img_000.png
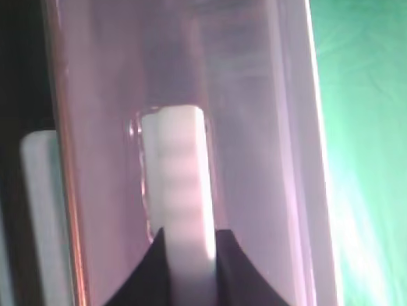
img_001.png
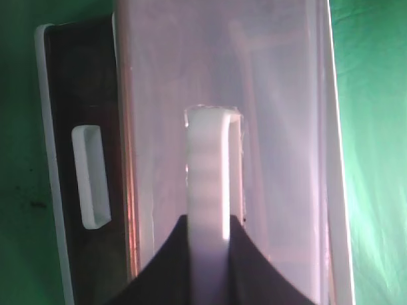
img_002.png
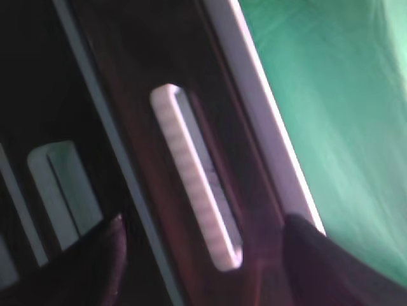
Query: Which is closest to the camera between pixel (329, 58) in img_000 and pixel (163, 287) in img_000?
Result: Pixel (163, 287) in img_000, it seems.
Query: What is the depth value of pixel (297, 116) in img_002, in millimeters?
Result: Somewhere near 397 mm.
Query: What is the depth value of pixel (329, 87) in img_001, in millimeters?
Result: Pixel (329, 87) in img_001 sits about 309 mm away.
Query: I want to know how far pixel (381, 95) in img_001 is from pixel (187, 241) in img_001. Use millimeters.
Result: They're about 509 mm apart.
